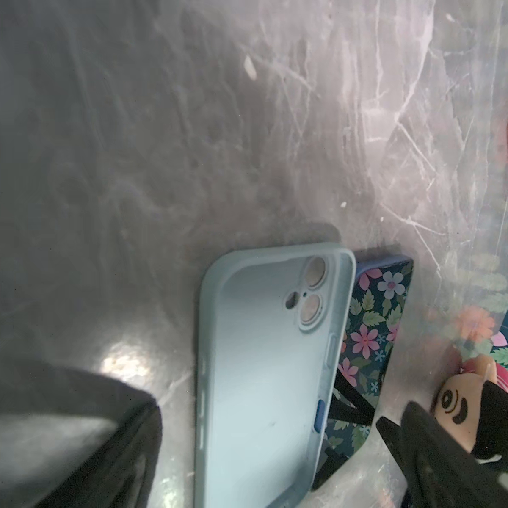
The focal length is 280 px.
<question>Which side of the plush toy do I put my fingers on to slide it closer to the gripper, right or left, in the camera view?</question>
<answer>Right.</answer>
<question>To set a cup down right next to the plush toy, which side of the image should it go on, left or right?</question>
<answer>Right.</answer>
